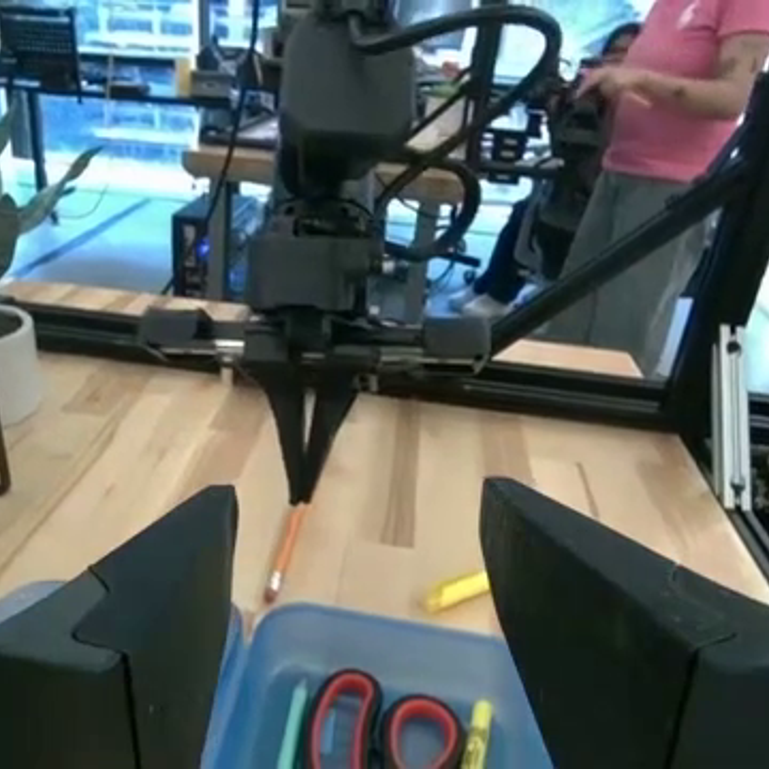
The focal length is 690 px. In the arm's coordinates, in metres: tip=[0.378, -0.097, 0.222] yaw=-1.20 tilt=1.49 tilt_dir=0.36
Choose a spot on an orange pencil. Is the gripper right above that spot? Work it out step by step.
Orange pencil: pixel (285, 552)
Where the gripper would land: below the picture
Gap right in the picture ≈ 0.003 m
Gap up in the picture ≈ 0.273 m
Picture right, in the arm's axes = (cos(yaw), sin(yaw)) = (cos(-1.20), sin(-1.20)) = (0.362, -0.932)
Picture up, in the arm's axes = (-sin(yaw), cos(yaw)) = (0.932, 0.362)
Move = gap right × picture right + gap up × picture up = 0.003 × (0.362, -0.932) + 0.273 × (0.932, 0.362) = (0.256, 0.096) m
New position = tip + move = (0.378, -0.097) + (0.256, 0.096) = (0.634, -0.001) m
Length of the move = √(0.256² + 0.096²) = 0.273 m
Lined up (within 0.02 m)? 0.273 ≥ 0.02, so no
